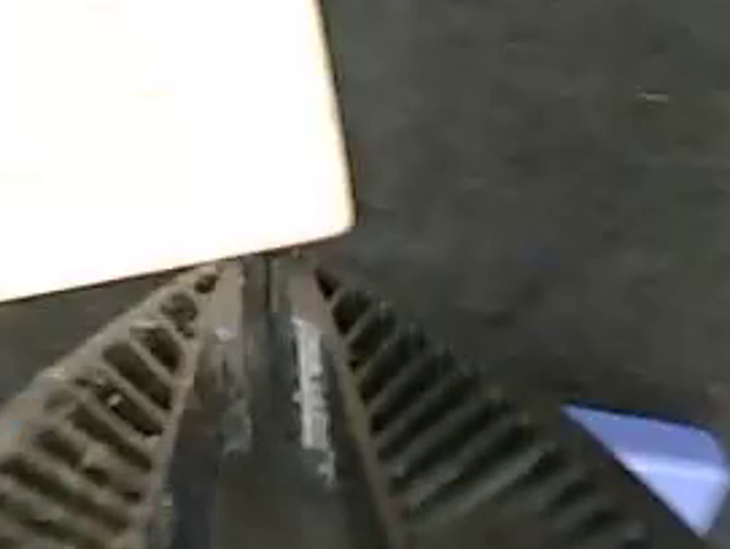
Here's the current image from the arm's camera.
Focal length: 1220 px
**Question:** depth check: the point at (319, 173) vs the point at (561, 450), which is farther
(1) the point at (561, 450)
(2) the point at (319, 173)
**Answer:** 2

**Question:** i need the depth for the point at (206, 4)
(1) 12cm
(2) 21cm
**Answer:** 1

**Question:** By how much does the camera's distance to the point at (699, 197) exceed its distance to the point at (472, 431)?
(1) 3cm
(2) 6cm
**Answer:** 1

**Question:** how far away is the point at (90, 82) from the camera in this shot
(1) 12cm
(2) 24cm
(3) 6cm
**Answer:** 1

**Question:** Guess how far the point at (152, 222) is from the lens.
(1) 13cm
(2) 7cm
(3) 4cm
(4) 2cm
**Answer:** 1

